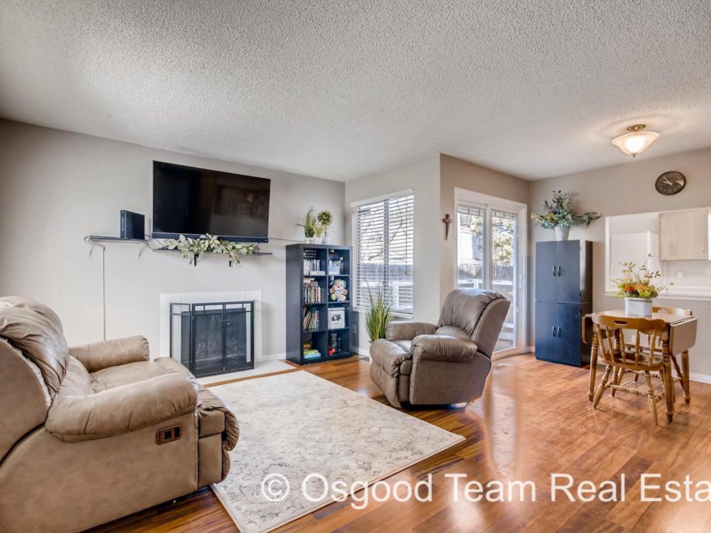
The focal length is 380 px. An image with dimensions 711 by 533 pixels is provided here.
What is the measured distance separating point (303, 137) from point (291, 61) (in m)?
1.42

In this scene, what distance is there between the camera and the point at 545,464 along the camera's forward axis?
7.46 feet

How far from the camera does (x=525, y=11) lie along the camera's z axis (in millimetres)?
1946

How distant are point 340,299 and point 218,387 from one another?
6.58 ft

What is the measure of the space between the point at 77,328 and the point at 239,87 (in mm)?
2839

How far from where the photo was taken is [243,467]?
89.1 inches

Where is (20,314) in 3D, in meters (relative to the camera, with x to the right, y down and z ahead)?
(-1.54, 0.22, 1.78)

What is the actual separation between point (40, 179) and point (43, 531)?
3.21 metres

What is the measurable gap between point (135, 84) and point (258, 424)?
2.64 m

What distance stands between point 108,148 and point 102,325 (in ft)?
5.91

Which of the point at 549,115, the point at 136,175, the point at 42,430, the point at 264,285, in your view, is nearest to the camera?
the point at 42,430

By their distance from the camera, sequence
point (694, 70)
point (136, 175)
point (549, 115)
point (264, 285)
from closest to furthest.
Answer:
point (694, 70) → point (549, 115) → point (136, 175) → point (264, 285)

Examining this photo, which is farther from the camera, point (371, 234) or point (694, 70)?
point (371, 234)

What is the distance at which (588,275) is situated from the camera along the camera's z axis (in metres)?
4.89

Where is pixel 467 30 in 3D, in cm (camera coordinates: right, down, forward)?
(62, -131, 210)

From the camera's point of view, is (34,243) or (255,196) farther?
(255,196)

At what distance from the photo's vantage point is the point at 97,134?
3821mm

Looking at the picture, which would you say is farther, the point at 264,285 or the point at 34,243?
the point at 264,285

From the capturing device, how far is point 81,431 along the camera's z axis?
5.27 ft

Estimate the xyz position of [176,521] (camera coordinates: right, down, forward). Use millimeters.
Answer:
(-843, 1205, 1813)

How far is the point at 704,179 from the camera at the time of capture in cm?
405

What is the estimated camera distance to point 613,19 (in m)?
1.99

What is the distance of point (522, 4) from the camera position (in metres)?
1.90
